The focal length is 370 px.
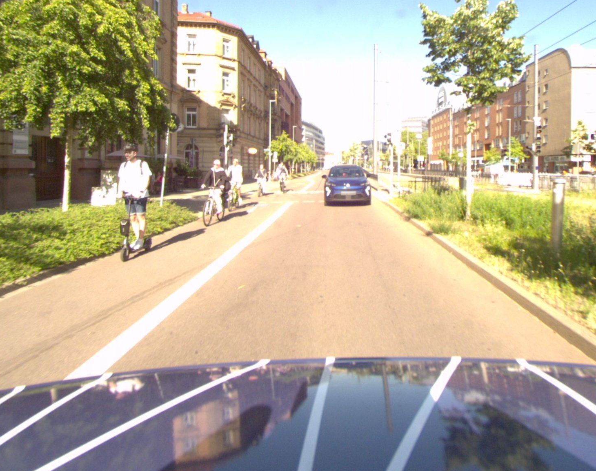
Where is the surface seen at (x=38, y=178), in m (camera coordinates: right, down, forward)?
(-9.65, -2.26, 14.75)

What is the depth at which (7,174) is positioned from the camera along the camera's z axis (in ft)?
41.9

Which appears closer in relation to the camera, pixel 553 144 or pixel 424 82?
pixel 424 82

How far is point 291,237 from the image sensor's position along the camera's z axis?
8972mm

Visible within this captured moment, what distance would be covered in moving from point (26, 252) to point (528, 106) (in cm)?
7227

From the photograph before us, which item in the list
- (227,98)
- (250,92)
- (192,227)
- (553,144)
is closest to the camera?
(192,227)

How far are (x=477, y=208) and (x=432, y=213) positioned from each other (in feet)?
3.91

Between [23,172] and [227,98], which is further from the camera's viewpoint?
[227,98]

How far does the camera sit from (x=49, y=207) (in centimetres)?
1454

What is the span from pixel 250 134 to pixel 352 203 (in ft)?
100

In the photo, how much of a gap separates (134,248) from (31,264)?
1.45 m

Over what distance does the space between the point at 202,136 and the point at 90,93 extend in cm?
2997

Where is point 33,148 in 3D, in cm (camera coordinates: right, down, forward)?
(-968, -330, 1434)

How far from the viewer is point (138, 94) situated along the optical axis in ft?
29.7

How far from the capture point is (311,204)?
15722mm

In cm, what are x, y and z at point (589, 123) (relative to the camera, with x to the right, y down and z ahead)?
(4109, -1546, 4687)

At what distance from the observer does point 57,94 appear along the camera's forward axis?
783 cm

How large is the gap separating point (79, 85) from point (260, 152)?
41.9 meters

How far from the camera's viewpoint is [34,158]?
14431mm

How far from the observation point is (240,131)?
38077 mm

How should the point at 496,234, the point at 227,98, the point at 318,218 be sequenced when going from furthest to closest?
the point at 227,98 > the point at 318,218 > the point at 496,234

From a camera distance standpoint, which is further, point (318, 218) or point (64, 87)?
point (318, 218)

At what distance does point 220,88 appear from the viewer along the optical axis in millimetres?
36652
